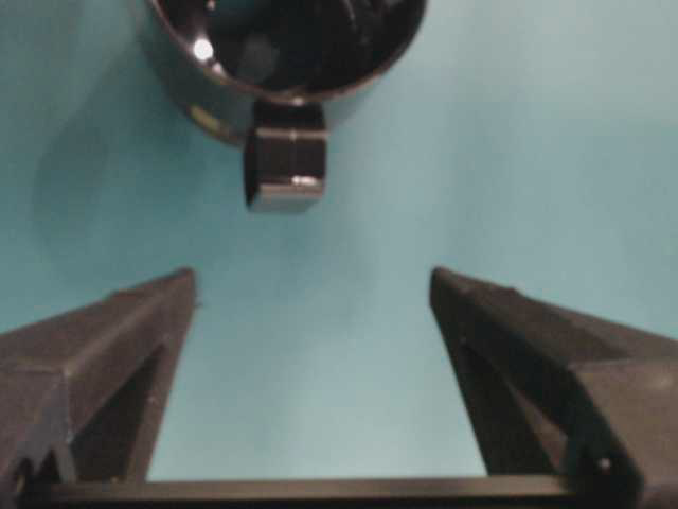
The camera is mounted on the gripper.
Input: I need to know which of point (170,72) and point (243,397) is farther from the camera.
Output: point (243,397)
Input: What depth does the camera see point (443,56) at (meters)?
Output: 0.247
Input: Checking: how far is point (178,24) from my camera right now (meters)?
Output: 0.226
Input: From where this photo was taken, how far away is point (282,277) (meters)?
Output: 0.226
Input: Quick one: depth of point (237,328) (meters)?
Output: 0.221
